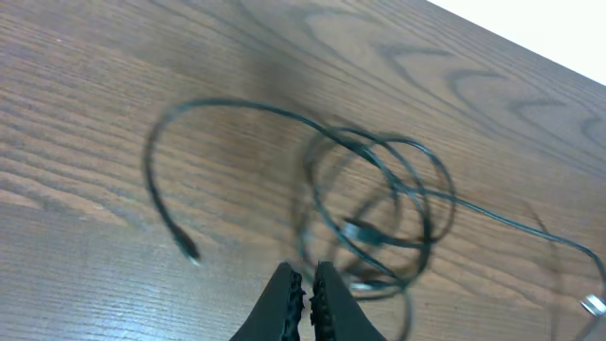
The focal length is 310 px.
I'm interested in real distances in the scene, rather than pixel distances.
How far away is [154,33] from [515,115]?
439mm

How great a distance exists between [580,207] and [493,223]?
158mm

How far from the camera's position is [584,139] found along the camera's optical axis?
44.0 centimetres

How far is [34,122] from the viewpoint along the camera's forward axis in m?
0.236

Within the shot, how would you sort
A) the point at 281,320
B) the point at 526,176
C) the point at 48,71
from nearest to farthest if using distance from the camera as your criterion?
the point at 281,320, the point at 48,71, the point at 526,176

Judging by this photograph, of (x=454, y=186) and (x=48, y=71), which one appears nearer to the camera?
(x=48, y=71)

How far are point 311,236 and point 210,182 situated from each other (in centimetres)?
10.4

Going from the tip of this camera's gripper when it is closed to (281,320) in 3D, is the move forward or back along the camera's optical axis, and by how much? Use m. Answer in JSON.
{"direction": "back", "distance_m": 0.035}

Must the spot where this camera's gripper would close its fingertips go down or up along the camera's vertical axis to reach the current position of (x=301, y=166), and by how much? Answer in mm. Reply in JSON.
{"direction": "up", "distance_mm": 38}

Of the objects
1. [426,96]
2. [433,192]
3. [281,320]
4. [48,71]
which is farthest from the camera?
[426,96]

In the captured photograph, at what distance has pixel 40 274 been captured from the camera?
219 millimetres

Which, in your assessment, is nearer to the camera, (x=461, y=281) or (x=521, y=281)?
(x=461, y=281)

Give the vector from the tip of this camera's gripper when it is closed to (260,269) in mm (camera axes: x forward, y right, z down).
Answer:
(171, -38, 52)

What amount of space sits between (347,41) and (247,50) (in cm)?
11.4

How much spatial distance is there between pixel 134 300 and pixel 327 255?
16.1 centimetres

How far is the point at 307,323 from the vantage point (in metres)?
0.269

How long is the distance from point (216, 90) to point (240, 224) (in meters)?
0.126

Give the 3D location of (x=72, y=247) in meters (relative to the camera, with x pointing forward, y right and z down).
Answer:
(0.228, -0.175, 0.057)

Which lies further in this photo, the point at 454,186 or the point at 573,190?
the point at 573,190

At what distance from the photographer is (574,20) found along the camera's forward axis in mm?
388

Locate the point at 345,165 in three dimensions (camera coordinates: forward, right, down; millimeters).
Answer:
(312, 40, -6)

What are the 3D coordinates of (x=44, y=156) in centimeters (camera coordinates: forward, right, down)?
(23.3, -20.1, -1.1)

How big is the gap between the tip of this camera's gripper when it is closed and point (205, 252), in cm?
18.3

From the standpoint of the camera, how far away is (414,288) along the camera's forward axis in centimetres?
30.8

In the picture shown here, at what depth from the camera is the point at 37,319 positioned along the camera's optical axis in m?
0.213

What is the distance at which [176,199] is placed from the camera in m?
0.257

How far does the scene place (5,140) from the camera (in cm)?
22.8
